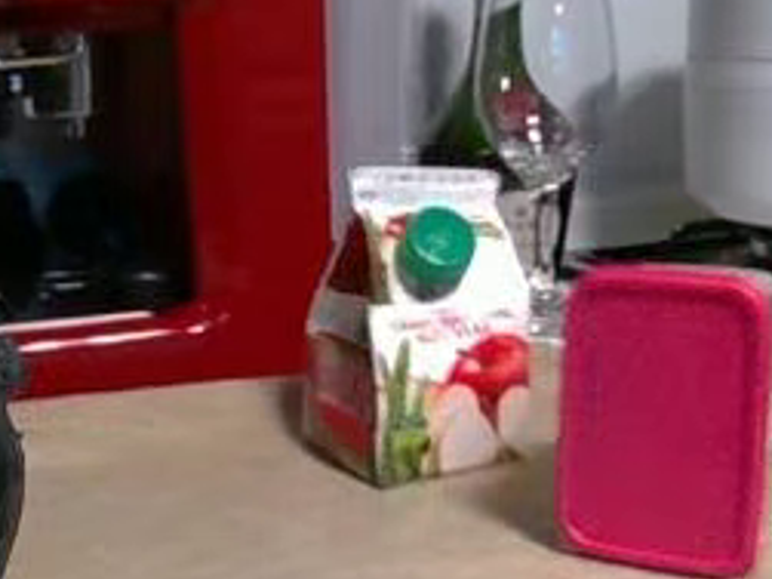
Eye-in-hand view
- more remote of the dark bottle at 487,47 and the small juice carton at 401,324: The dark bottle
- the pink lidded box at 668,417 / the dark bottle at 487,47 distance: 41 cm
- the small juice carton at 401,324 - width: 9 cm
